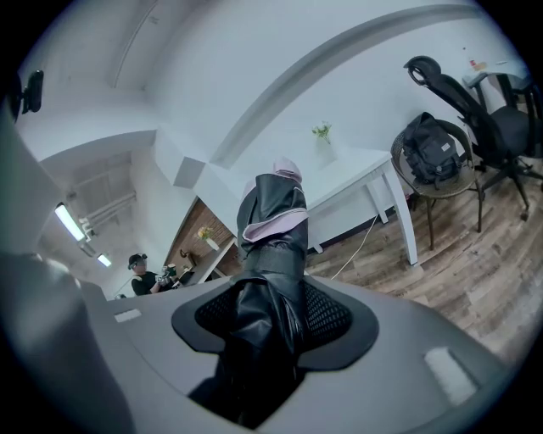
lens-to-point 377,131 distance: 70.7cm.
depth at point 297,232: 11.5cm.
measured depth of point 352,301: 6.1cm.
